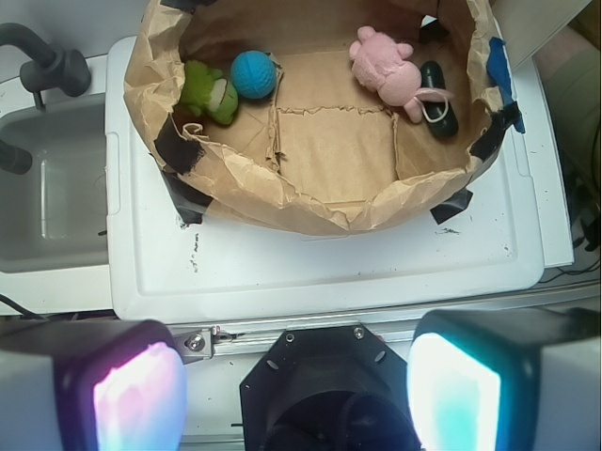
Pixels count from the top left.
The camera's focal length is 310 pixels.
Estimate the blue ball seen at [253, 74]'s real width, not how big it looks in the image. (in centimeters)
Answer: About 4.0 centimeters.
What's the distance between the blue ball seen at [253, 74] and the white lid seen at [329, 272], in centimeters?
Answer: About 18.7 centimeters.
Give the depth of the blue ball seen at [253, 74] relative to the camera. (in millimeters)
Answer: About 262 millimeters.
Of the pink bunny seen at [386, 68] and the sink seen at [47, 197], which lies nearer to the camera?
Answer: The pink bunny.
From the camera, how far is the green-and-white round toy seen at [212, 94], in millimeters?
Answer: About 271 millimeters.
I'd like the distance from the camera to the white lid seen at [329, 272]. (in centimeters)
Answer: About 28.6 centimeters.
